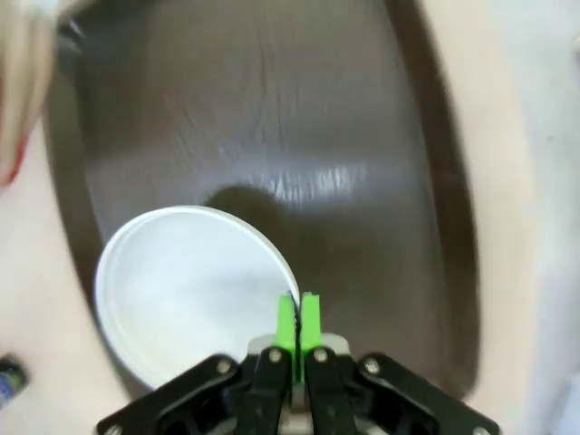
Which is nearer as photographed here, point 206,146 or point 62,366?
point 206,146

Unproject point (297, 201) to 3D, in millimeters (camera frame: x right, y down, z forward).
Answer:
(5, -15, 218)

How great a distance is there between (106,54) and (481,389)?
1.418 ft

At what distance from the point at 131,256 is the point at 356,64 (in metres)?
0.185

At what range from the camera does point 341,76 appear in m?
0.202

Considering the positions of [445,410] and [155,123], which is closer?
[445,410]

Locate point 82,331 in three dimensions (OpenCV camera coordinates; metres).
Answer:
(-0.197, 0.101, 0.257)

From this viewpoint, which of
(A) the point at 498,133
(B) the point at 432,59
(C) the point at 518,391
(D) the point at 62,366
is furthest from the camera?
(D) the point at 62,366

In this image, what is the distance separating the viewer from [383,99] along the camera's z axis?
0.665 feet

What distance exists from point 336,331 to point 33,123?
32.0 centimetres

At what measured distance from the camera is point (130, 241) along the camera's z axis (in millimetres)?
167

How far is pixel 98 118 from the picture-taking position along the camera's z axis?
0.720 ft

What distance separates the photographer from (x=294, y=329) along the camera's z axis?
12.7 cm

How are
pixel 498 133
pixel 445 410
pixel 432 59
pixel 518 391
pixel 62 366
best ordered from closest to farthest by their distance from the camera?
pixel 445 410 < pixel 432 59 < pixel 498 133 < pixel 518 391 < pixel 62 366

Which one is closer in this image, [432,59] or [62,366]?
[432,59]

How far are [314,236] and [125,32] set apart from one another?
220 millimetres

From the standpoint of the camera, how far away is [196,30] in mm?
204

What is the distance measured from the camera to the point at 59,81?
0.206m

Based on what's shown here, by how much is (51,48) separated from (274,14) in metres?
0.209

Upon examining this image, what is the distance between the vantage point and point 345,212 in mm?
217

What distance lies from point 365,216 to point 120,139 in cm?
18.8

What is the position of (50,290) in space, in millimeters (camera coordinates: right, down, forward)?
(-232, 64, 253)

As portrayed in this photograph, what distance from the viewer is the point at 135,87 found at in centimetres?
21.4
